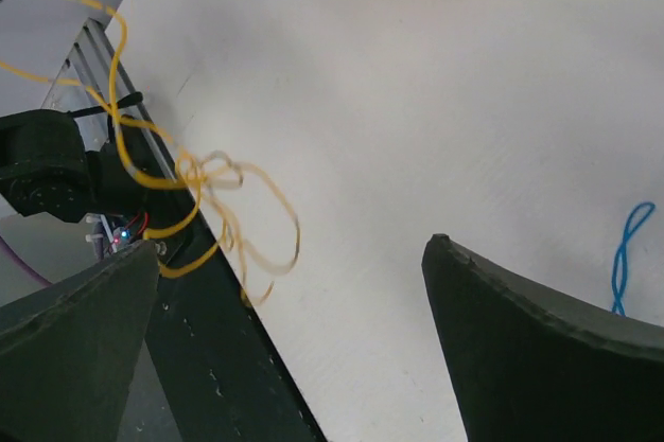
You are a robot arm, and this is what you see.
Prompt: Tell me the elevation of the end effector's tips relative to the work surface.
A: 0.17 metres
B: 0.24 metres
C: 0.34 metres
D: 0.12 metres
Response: A

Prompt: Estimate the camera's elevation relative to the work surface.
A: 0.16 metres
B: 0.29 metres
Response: B

